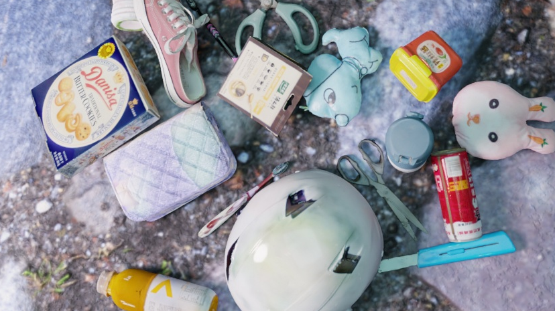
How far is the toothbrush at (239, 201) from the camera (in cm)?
99.2
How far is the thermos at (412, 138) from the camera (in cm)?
86.8
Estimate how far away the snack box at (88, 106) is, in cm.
102.5
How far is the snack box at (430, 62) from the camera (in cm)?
96.0
